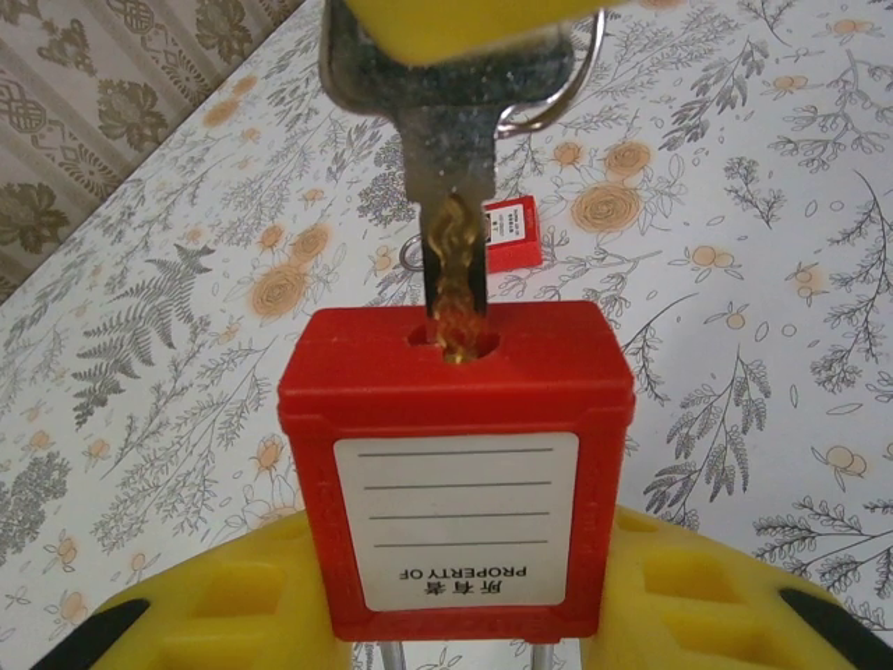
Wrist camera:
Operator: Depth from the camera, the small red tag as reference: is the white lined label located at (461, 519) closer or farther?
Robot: Closer
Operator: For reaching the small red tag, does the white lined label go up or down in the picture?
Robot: Up
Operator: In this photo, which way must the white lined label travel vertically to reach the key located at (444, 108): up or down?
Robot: Up
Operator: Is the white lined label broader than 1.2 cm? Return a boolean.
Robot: True
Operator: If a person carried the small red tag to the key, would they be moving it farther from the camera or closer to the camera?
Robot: Closer
